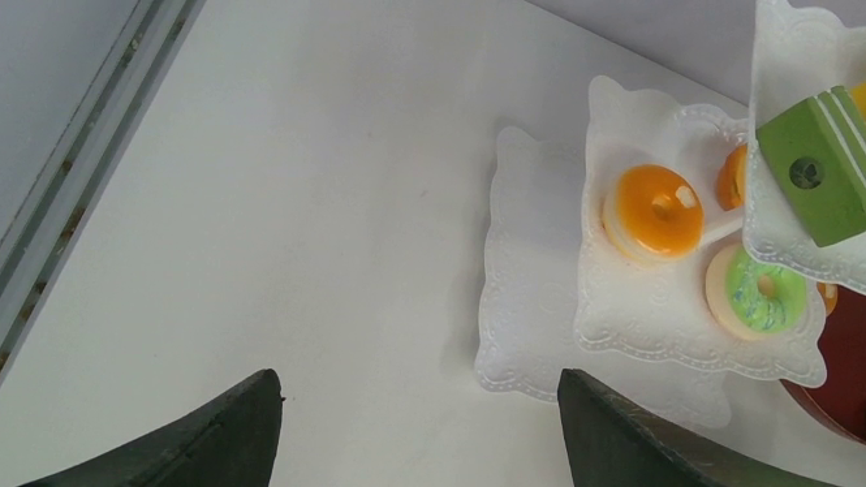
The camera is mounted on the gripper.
### Taking the orange doughnut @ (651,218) as zero, is the gripper's sideways error toward the camera's left or right?
left

### Would a block dropped immediately to the image-left of the orange doughnut crowd the space between the orange doughnut and the green striped pastry?
no

### Hooking the green striped pastry and towing it leftward across the picture would take it which way, away from the centre or toward the centre?
toward the centre

### Would the green striped pastry take up more of the picture if it were relocated to the orange doughnut's position?
no

### Applying a synthetic depth-of-field filter focused right near the lens, which would lose more detail, the green striped pastry or the orange doughnut?
the orange doughnut

